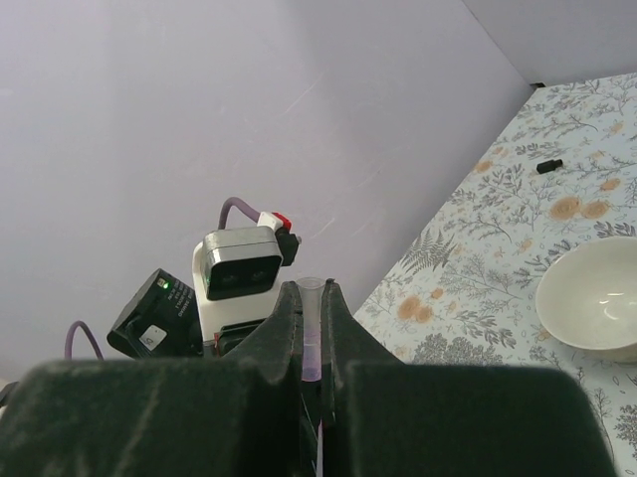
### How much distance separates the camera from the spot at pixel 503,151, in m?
Around 0.697 meters

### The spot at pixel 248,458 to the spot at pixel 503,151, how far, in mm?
Around 762 millimeters

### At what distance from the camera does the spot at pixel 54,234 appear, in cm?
Around 62.1 centimeters

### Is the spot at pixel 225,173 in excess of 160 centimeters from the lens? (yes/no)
No

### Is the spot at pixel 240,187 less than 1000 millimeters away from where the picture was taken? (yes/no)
Yes

